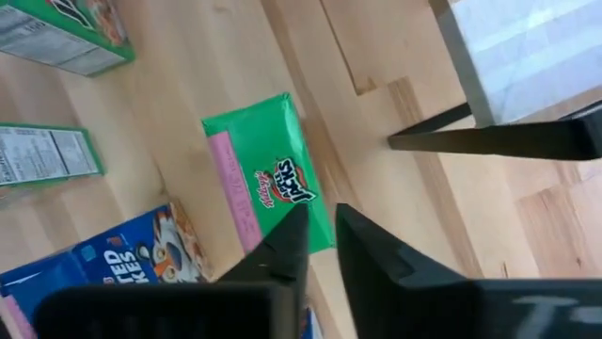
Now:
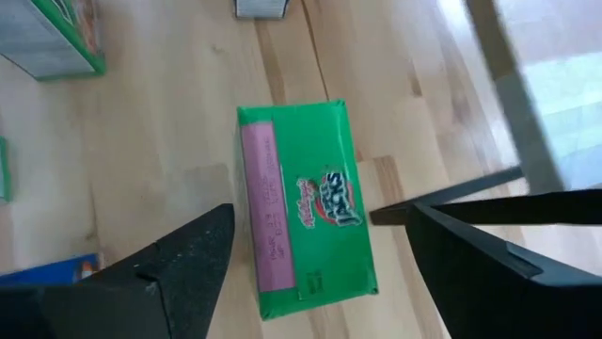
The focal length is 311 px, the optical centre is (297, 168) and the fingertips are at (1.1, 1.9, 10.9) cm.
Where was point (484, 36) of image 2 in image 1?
out of view
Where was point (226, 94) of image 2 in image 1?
[237, 53]
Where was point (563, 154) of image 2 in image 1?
[497, 89]
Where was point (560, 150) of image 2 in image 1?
[492, 85]
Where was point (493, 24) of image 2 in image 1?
out of view
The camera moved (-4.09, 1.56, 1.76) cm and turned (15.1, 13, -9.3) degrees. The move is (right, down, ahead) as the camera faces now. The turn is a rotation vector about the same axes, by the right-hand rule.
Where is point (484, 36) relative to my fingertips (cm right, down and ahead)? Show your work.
In image 1: out of view, so can't triangulate
Estimated depth ~ 10.5 cm
Right of the camera = (x - centre x) * depth / focal length = (484 - 297) * 10.5 / 311 = 6.3 cm
Down from the camera = (y - centre y) * depth / focal length = (36 - 168) * 10.5 / 311 = -4.5 cm
From the fingertips = (right, down, depth) - fingertips = (6.3, -4.5, 10.5) - (1.1, 1.9, 10.9) = (5.2, -6.4, -0.4) cm
Is that point where the fingertips would close? no
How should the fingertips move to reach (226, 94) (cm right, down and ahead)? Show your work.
In image 1: (237, 53)
Lens distortion: small
With the camera's turn undone = (237, 53) rotated by (-15.1, -13, 9.3) degrees = (179, 122)
Parallax in x = 179 - 226 = -47 px
Pixels from centre = 179 - 297 = -118 px
Depth = (focal length * move right - pixels from centre * move ahead) / parallax = (311 * (-4.09) - (-118) * 1.76) / (-47) = (-1271.99 - (-207.68)) / (-47) = -1064.31 / (-47) = 22.6 cm
Right of the camera = (x - centre x) * depth / focal length = (226 - 297) * 22.6 / 311 = -5.2 cm
Down from the camera = (y - centre y) * depth / focal length = (94 - 168) * 22.6 / 311 = -5.4 cm
From the fingertips = (right, down, depth) - fingertips = (-5.2, -5.4, 22.6) - (1.1, 1.9, 10.9) = (-6.3, -7.3, 11.7) cm
Is that point where the fingertips would close? no
